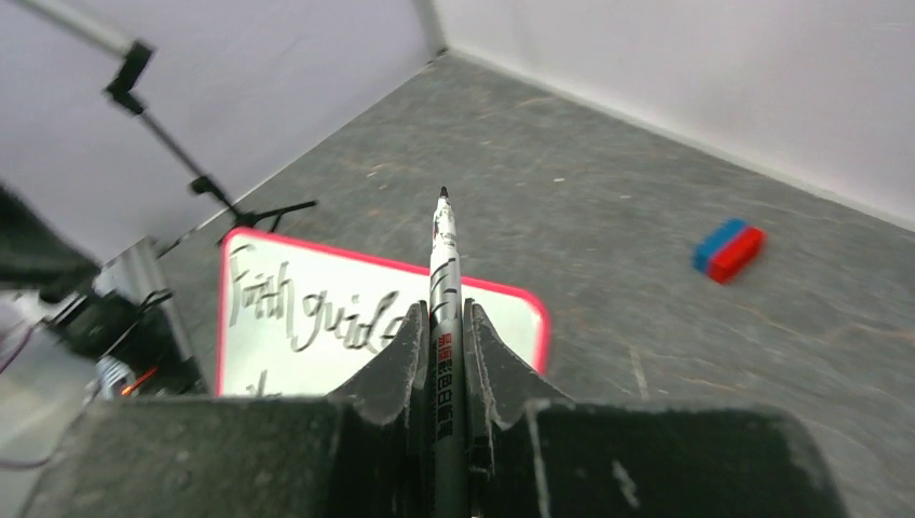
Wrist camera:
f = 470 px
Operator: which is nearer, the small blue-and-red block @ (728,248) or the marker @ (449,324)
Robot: the marker
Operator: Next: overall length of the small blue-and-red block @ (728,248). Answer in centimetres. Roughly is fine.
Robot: 7 centimetres
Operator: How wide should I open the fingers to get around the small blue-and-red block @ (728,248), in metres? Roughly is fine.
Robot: 0.05 metres
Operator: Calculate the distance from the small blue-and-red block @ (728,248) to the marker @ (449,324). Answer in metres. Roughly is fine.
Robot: 0.48 metres
